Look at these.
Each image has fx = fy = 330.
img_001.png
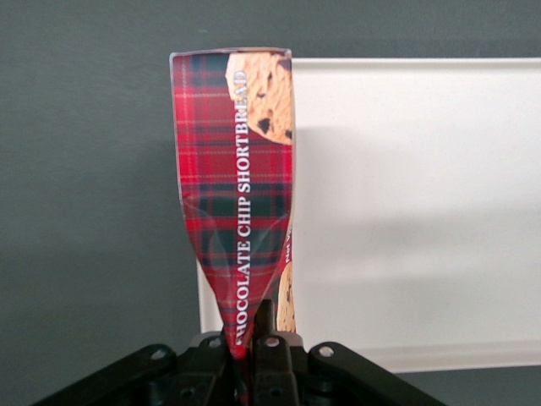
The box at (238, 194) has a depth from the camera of 10.8 centimeters.
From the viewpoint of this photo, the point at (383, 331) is 30.6 centimeters away.
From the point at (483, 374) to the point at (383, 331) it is 11.0 centimeters.
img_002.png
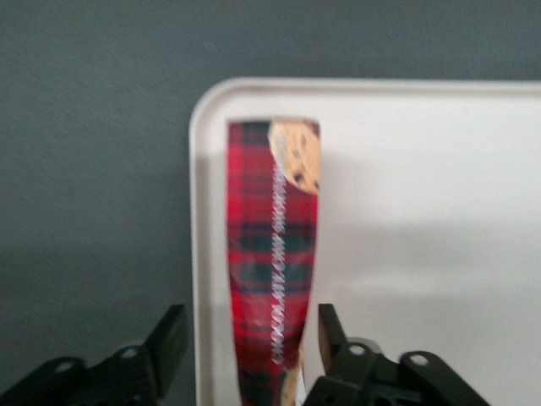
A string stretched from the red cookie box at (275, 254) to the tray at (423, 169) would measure 13.8 centimeters.
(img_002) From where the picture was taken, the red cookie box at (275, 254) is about 13.2 centimeters away.
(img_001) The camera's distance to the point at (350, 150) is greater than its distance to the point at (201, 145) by 17.7 centimeters.
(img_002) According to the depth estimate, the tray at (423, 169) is 21.7 centimeters from the camera.
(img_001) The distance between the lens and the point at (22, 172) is 26.8 centimeters.
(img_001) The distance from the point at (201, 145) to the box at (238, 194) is 2.0 centimeters.
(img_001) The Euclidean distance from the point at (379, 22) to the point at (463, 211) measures 18.0 centimeters.
